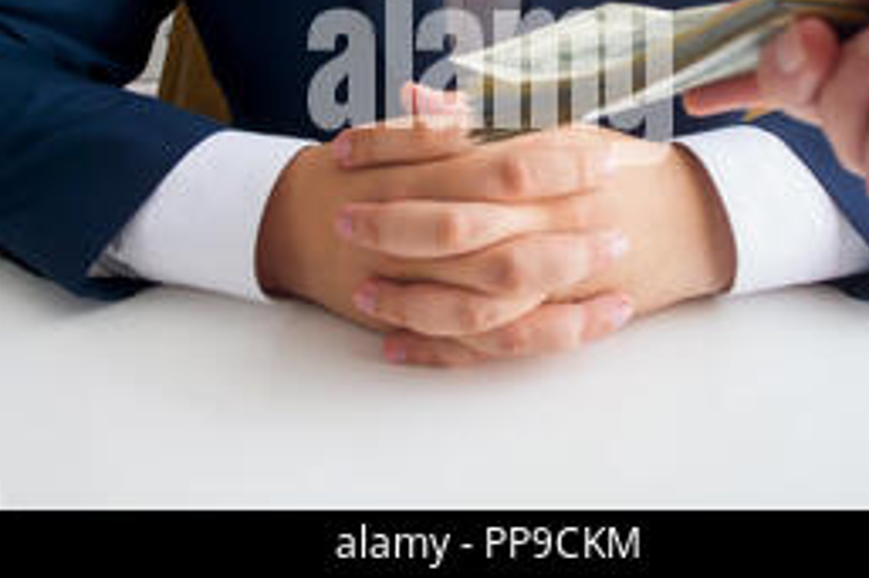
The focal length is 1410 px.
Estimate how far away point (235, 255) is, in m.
0.518
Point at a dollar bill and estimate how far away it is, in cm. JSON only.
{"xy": [630, 59], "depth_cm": 41.9}
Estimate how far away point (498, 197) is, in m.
0.512
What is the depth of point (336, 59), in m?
0.719
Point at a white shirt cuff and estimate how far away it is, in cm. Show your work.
Pixel: (204, 218)
Endpoints: (143, 278), (285, 136)
Size in pixels = sqrt((285 - 143)^2 + (278 - 136)^2) = 201 px
Real size: about 7.5 cm
Depth = focal length * real size / size in pixels = 1410 * 7.5 / 201 = 52.6 cm
